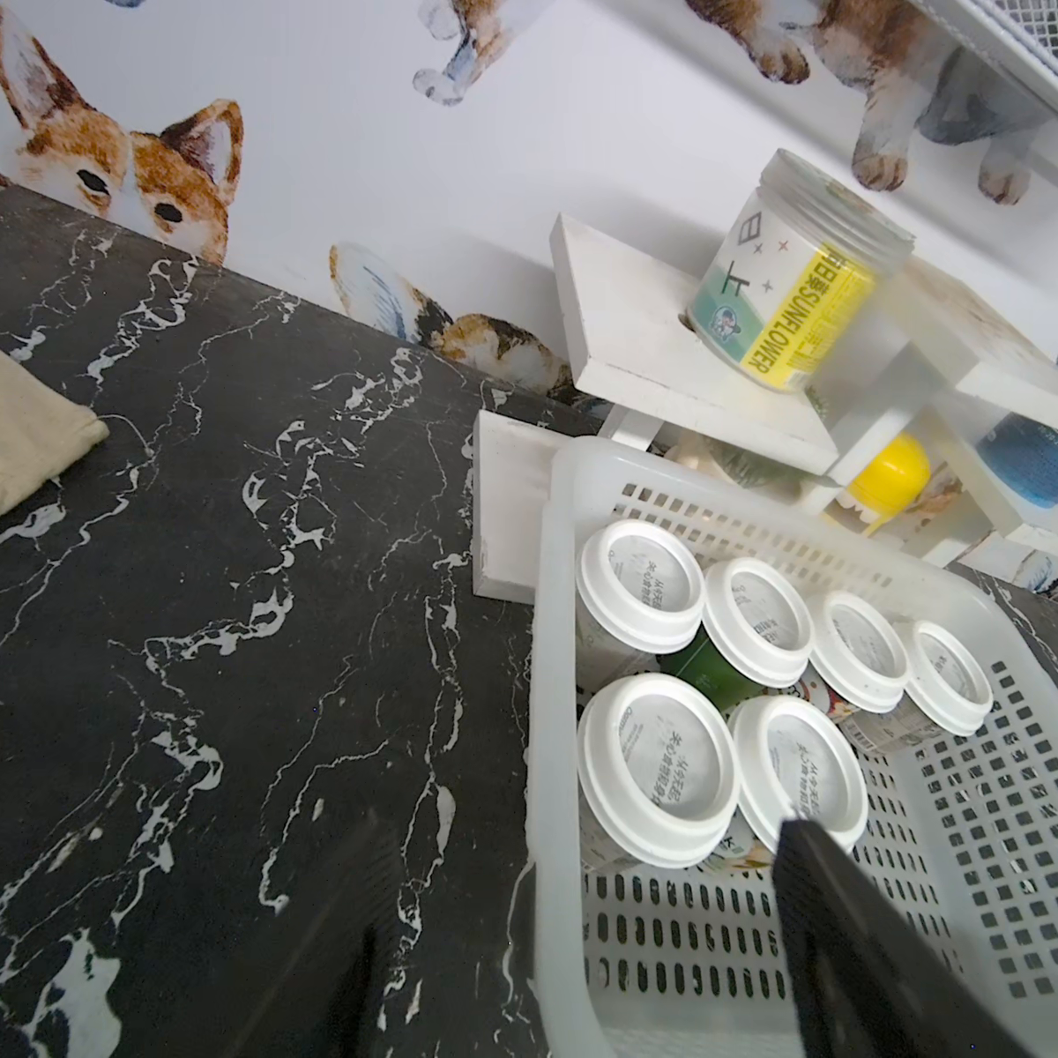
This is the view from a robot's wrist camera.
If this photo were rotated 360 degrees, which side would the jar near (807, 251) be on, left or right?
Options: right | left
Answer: right
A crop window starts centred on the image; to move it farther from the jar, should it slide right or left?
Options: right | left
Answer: left
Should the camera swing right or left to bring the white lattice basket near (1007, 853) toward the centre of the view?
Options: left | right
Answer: right
